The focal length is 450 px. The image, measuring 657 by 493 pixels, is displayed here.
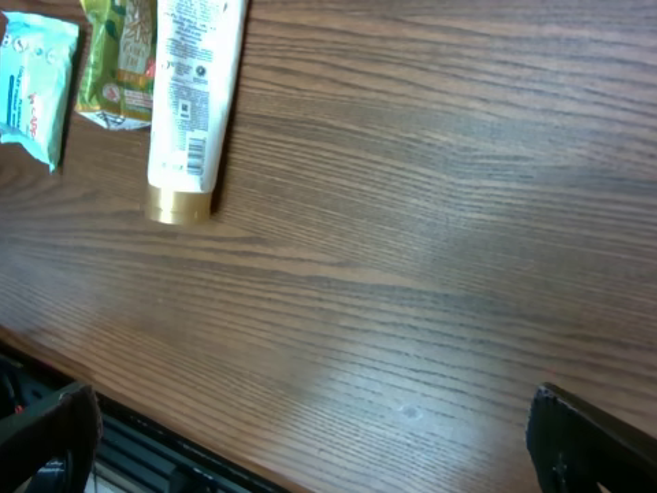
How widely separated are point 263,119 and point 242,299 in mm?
142

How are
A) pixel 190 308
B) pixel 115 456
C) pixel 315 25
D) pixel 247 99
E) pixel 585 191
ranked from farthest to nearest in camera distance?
pixel 115 456 → pixel 190 308 → pixel 247 99 → pixel 315 25 → pixel 585 191

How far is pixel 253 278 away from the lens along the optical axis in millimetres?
351

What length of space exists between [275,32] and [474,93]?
14.6 cm

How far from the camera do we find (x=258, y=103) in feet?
1.07

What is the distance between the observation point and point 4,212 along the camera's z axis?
18.17 inches

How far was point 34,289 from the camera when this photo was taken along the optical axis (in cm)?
45.9

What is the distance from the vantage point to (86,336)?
0.44 metres

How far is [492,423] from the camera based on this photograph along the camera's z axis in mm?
296

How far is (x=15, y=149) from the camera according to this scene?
44.0 cm

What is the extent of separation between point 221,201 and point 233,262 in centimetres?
4.9

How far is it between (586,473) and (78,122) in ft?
1.48

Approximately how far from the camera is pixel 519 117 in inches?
10.38

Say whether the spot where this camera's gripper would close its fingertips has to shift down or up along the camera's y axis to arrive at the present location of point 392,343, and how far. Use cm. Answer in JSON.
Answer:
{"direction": "down", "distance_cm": 3.3}

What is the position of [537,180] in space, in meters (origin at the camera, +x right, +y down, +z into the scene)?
(0.122, -0.039, 0.265)

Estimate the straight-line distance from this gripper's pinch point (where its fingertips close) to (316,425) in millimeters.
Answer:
274

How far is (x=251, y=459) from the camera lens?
1.241 ft

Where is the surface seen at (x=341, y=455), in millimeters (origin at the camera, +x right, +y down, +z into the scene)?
(10, 161, 343)

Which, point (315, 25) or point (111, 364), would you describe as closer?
point (315, 25)

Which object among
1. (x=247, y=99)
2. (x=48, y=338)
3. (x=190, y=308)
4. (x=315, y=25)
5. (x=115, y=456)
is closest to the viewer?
(x=315, y=25)

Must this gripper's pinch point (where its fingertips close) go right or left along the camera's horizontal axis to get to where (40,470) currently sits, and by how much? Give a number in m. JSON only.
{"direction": "left", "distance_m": 0.047}

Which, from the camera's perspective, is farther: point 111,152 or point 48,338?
point 48,338

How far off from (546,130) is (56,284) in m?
0.46

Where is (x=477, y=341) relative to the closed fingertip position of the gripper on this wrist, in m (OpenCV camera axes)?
(0.100, 0.027, 0.197)

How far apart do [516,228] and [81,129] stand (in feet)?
1.24

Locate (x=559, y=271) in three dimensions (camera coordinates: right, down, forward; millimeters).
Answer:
(136, 15, 268)

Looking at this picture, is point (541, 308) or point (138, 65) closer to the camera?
point (541, 308)
